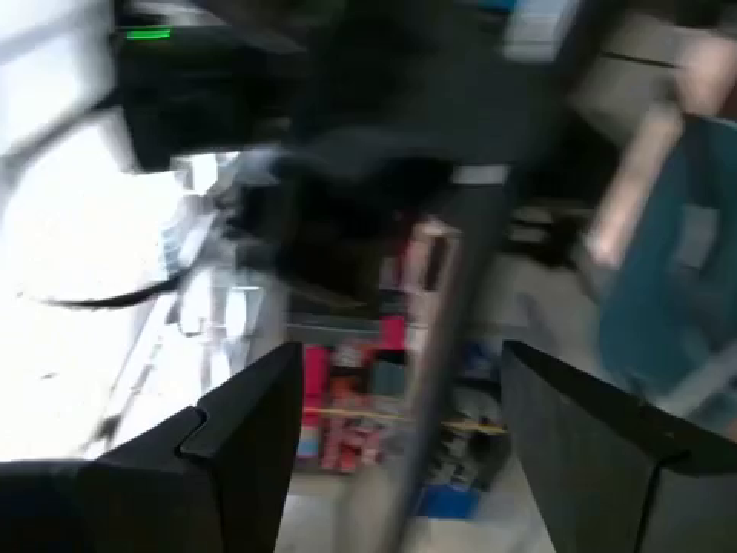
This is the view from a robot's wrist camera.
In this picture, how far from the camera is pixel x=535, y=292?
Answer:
Around 3113 mm.
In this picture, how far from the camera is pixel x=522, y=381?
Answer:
Around 91 mm.
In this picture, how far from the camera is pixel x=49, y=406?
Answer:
Around 3040 mm.
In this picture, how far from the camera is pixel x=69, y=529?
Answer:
Around 35 mm.
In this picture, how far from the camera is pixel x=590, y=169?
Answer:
Around 103 mm.
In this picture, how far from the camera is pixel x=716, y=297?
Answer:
Around 513 mm.
